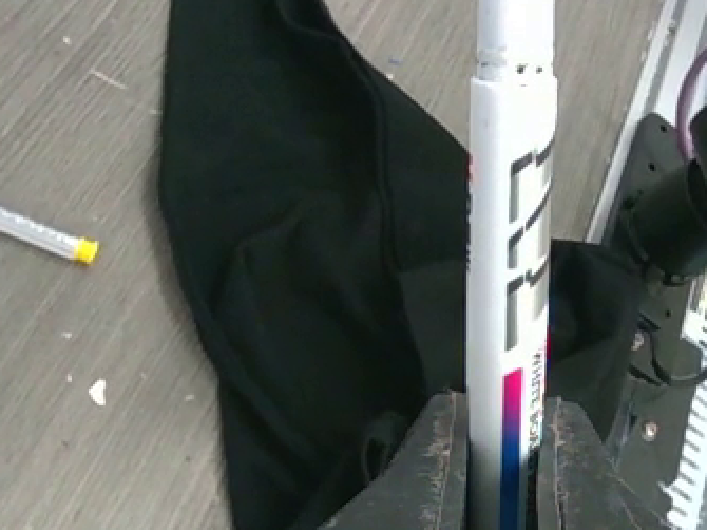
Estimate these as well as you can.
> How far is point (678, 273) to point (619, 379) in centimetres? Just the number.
14.2
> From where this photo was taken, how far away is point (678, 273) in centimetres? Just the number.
54.3
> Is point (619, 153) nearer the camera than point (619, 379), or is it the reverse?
point (619, 379)
